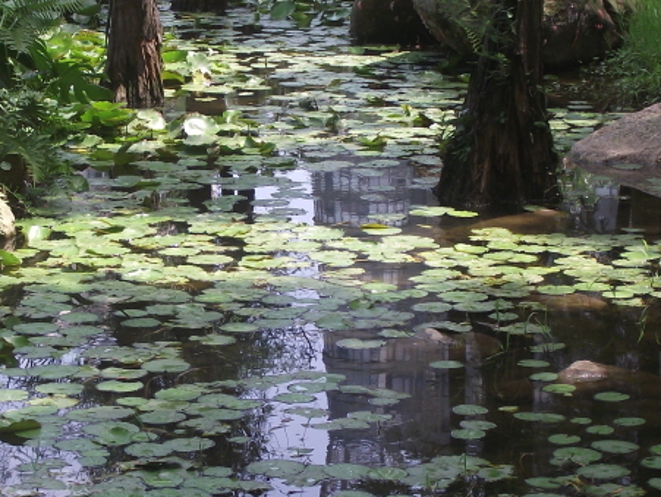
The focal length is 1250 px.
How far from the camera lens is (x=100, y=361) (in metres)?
4.93

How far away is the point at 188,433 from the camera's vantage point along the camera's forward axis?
430 centimetres

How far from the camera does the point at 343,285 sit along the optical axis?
585 cm

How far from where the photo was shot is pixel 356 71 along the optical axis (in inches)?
436

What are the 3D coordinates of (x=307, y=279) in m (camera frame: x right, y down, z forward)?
(-0.11, 0.15, 5.92)

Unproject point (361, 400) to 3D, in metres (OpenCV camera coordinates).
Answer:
(0.11, 0.56, 4.62)

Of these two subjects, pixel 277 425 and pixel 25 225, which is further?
pixel 25 225

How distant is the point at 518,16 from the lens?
6.83 meters

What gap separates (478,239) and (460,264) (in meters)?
0.49

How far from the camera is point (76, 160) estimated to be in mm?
8027

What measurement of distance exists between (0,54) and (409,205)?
2.49m

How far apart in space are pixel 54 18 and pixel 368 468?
4185 millimetres

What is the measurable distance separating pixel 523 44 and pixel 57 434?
3650 mm

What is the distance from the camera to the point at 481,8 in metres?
6.84

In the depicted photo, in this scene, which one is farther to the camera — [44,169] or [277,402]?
[44,169]

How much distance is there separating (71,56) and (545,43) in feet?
13.7

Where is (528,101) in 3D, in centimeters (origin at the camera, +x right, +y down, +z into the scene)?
(108, -80, 694)

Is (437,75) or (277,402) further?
(437,75)

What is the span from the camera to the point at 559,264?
6.14 meters

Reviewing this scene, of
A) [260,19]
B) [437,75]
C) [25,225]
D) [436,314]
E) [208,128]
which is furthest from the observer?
[260,19]

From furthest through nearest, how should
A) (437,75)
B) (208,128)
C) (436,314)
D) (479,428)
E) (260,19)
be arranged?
(260,19) > (437,75) > (208,128) > (436,314) > (479,428)

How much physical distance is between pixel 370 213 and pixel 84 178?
179 cm

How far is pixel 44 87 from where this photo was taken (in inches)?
293
